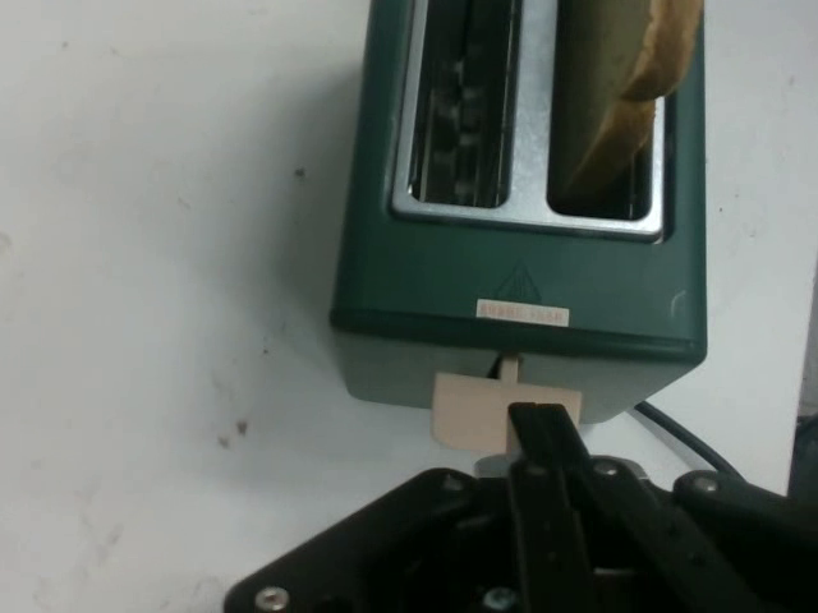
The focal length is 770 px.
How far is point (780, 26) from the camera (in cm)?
46.9
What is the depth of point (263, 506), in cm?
38.7
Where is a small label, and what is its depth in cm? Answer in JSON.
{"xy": [523, 313], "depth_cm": 25.2}
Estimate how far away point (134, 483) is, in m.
0.39
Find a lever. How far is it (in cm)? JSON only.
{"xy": [479, 416], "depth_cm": 25.8}
